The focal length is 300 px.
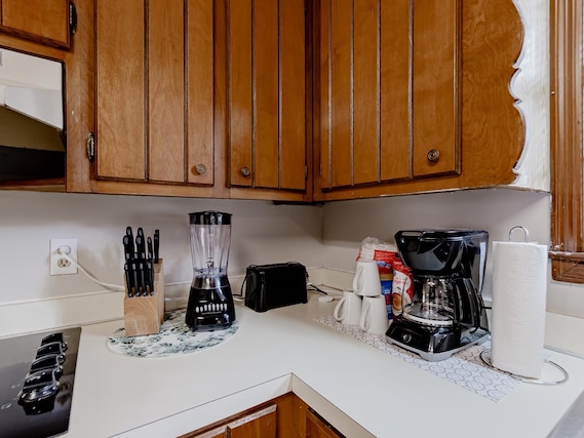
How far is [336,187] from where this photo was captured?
1143mm

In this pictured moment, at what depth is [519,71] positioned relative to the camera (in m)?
0.70

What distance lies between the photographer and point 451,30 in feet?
2.56

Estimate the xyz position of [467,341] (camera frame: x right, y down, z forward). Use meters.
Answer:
(0.49, 0.34, 0.85)

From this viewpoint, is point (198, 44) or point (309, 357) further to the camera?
point (198, 44)

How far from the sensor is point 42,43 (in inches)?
30.4

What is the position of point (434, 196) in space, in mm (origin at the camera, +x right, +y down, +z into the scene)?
(540, -86, 1149)

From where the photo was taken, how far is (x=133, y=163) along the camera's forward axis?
897mm

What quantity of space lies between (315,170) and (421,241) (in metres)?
0.55

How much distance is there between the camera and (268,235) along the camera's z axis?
1.51 m

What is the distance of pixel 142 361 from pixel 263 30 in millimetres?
1145

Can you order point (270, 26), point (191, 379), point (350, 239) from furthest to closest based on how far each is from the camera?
point (350, 239) → point (270, 26) → point (191, 379)

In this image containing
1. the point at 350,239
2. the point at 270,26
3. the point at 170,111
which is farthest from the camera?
the point at 350,239

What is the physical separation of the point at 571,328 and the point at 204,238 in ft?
3.94

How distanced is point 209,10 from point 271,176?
582 mm

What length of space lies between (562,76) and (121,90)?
124 centimetres

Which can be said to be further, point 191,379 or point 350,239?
point 350,239

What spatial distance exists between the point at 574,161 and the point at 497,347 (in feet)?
1.82

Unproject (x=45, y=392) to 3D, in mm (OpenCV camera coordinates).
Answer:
(-520, 366, 643)

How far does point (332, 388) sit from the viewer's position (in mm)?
664

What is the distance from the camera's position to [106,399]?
630 mm

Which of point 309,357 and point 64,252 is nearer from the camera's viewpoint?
point 309,357

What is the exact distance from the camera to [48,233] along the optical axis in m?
1.03
